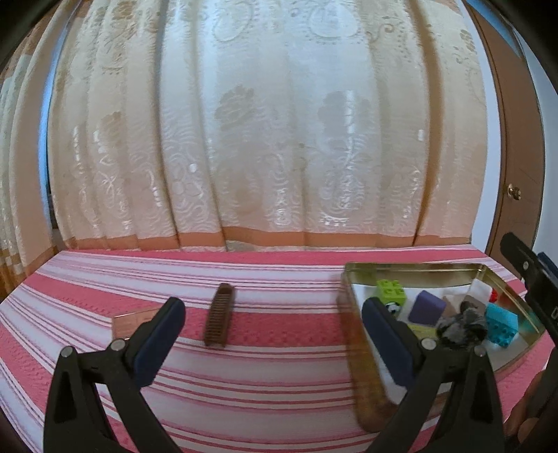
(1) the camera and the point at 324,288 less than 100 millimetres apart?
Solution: No.
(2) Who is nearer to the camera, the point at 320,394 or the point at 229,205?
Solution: The point at 320,394.
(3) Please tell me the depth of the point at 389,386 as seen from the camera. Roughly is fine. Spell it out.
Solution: One hundred thirty-five millimetres.
